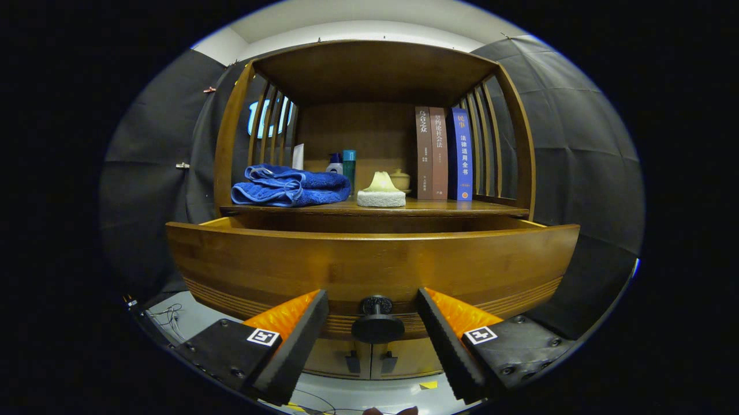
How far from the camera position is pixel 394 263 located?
0.14 m

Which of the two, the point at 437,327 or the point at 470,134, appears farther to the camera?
the point at 470,134

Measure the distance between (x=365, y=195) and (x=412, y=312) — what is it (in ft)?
0.60

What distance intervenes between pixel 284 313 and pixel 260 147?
43.0cm

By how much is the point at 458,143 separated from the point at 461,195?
0.464 ft

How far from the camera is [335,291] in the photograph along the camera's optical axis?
0.14 m

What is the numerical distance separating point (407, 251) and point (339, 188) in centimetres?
25.9

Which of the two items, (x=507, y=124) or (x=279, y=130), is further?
(x=507, y=124)

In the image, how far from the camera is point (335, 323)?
14.1 centimetres

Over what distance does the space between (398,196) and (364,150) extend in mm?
361

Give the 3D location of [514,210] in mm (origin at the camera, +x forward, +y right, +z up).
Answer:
(245, 228, 10)

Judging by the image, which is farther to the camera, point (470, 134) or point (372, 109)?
point (372, 109)

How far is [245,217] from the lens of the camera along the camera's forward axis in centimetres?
27.5

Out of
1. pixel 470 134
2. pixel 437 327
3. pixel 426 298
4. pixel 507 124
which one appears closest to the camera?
pixel 437 327

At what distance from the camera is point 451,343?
0.06 metres

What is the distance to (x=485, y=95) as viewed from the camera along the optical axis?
30.7 cm

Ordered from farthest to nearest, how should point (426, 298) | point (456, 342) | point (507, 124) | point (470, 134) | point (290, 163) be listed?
point (507, 124) → point (290, 163) → point (470, 134) → point (426, 298) → point (456, 342)

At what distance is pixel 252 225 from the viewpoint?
0.29 m

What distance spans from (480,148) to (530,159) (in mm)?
219

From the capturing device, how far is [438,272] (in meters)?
0.14

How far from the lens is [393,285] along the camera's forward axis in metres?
0.14

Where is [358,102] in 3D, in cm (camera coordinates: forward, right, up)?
(52.6, -5.0, 43.2)

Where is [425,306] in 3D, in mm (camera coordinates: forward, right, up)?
(122, 38, -78)
